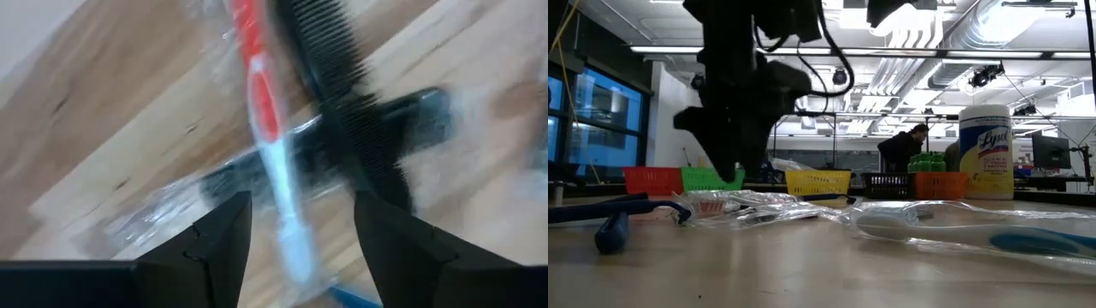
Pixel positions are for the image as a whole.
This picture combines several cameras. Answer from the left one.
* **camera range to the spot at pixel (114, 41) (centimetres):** 11.2
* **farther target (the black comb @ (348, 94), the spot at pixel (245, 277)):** spot at pixel (245, 277)
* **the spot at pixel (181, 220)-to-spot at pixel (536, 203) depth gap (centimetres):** 2.1
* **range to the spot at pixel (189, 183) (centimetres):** 13.3
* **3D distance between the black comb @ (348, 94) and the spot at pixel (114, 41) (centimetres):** 10.0
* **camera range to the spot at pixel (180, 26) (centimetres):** 11.3
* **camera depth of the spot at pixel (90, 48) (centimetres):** 11.1
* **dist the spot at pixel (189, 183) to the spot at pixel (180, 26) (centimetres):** 6.9
